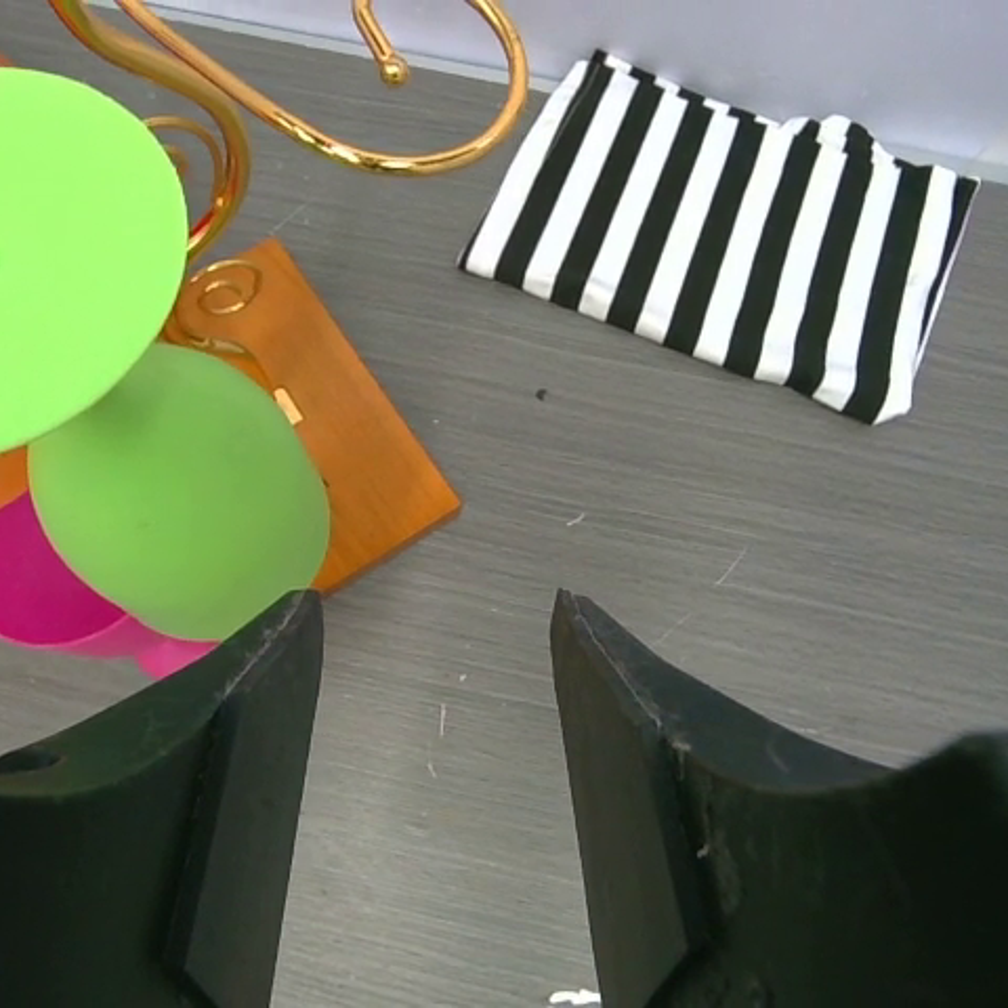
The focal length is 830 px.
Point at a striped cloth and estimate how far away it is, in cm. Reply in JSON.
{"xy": [782, 253], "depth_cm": 52.8}
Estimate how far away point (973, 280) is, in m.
0.533
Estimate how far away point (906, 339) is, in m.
0.503
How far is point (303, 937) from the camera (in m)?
0.409
